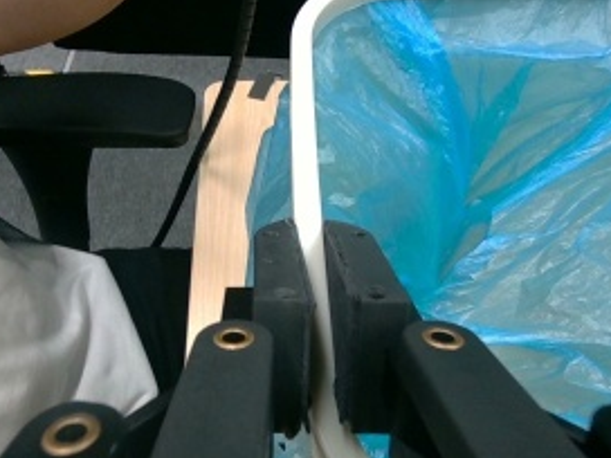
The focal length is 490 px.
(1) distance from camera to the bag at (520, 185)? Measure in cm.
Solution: 20.0 cm
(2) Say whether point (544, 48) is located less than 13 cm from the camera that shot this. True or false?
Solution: false
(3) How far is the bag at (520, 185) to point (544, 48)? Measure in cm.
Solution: 5.1 cm
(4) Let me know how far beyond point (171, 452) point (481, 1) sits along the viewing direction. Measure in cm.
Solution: 12.5 cm
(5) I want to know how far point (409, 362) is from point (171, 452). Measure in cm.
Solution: 3.3 cm
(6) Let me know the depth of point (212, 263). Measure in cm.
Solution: 44.9 cm
